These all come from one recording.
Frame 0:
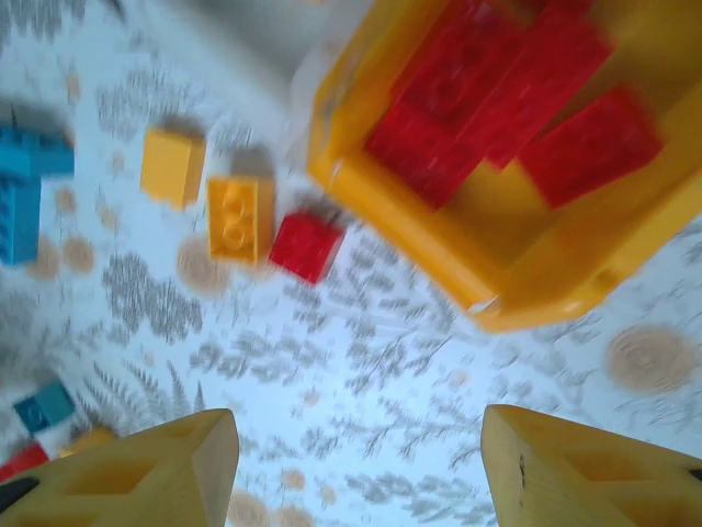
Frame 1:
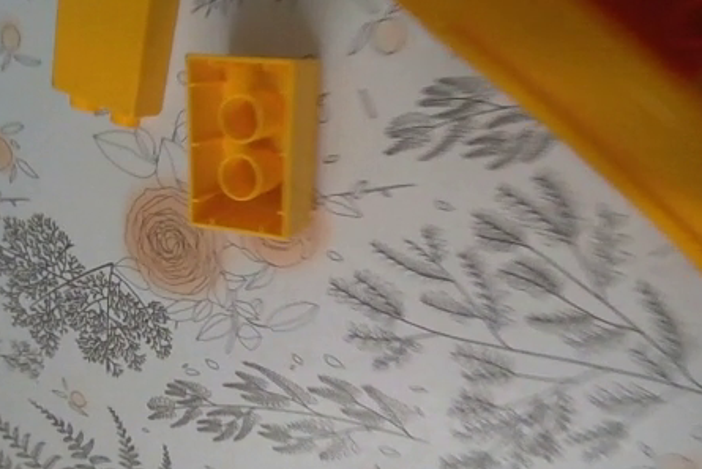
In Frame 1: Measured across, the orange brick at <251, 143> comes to 3.7 centimeters.
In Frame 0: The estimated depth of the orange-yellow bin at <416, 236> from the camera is 19.1 centimeters.
